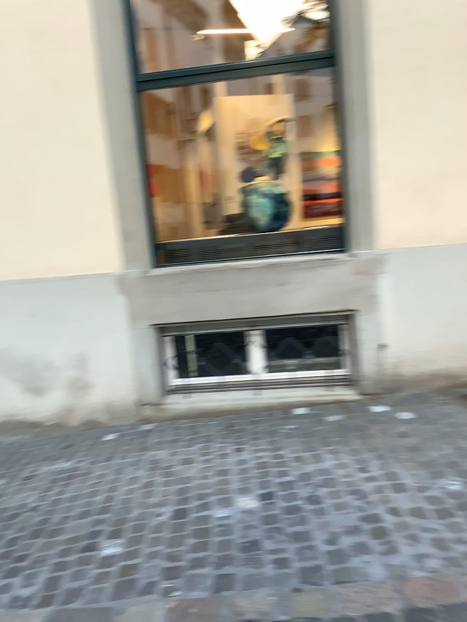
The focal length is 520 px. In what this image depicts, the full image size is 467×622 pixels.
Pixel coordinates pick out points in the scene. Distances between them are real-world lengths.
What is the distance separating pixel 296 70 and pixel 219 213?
1.18 m

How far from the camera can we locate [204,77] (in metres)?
3.76

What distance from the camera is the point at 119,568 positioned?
2.23 meters

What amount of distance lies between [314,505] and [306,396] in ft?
4.73

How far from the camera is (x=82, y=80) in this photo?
361 cm

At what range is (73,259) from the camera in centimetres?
380

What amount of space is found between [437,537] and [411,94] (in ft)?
9.10

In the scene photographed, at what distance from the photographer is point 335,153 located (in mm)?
3600

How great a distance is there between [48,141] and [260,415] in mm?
2489

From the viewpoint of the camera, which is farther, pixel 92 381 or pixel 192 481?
pixel 92 381

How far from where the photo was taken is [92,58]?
11.7 feet

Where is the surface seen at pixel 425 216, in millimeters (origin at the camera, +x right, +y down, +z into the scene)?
(1357, -618, 3627)

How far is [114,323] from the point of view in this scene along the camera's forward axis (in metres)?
3.85

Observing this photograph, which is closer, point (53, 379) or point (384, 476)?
point (384, 476)

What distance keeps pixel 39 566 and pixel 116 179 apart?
2.52 metres

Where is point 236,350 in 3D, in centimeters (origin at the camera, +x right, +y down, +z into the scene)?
(3, 36, 409)

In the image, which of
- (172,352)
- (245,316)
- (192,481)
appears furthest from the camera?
(172,352)

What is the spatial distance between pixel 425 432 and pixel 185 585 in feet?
5.59

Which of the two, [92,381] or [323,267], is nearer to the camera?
[323,267]

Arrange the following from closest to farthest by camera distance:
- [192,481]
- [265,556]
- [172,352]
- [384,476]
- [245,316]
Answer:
[265,556] → [384,476] → [192,481] → [245,316] → [172,352]

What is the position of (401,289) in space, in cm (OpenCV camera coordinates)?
(120, -11, 368)

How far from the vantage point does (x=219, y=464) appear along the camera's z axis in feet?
10.0

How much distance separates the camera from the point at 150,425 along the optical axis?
386 centimetres
